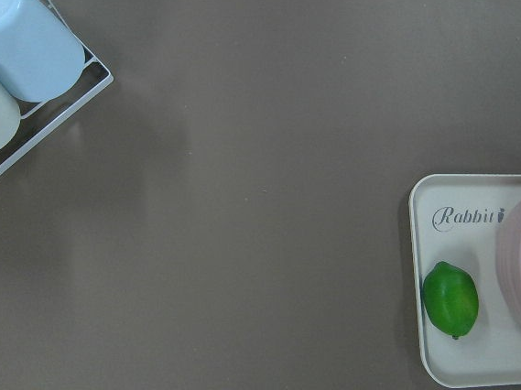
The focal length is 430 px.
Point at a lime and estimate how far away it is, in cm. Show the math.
Pixel: (450, 293)
Edges: (435, 324), (466, 273)
Size in pixels = sqrt((466 - 435)**2 + (324 - 273)**2) = 60 px
True size ~ 6.0 cm
Distance = focal length * true size / size in pixels = 430 * 6.0 / 60 = 43.0 cm
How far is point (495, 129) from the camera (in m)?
0.503
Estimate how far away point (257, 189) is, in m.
0.459
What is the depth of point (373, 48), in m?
0.504
